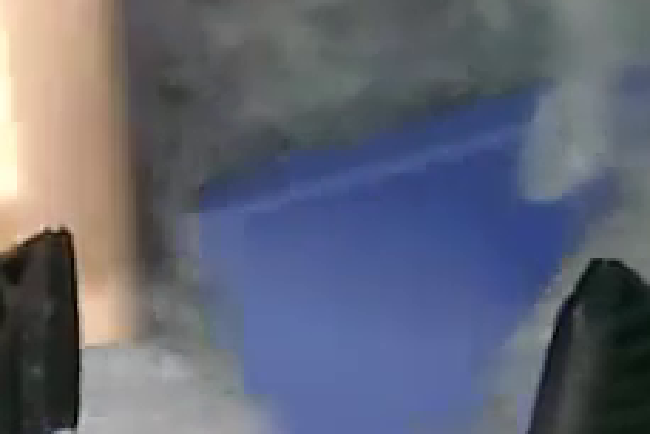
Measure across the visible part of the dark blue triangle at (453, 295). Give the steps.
Actual span ≈ 3.7 cm
Opposite edges: (250, 393), (585, 232)
Span in the image = √((585 - 250)² + (393 - 232)²) = 372 px
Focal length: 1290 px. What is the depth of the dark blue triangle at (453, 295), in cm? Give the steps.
Depth = focal length · actual span / span in the image = 1290 · 3.7 / 372 = 12.8 cm
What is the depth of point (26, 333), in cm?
11.1
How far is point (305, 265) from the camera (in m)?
0.127
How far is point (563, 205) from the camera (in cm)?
12.8
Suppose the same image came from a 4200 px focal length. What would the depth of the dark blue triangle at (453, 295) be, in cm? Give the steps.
Depth = focal length · actual span / span in the image = 4200 · 3.7 / 372 = 41.8 cm
